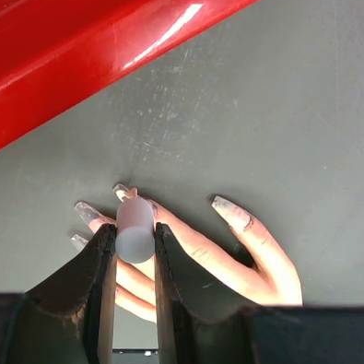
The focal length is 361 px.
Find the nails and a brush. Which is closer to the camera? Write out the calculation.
Nails: at (232, 213), depth ≈ 20.4 cm
Brush: at (134, 227), depth ≈ 13.2 cm
Comparison: 13.2 < 20.4
Closer: brush
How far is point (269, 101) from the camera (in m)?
0.185
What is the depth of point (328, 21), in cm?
17.1
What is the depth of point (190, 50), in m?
0.162
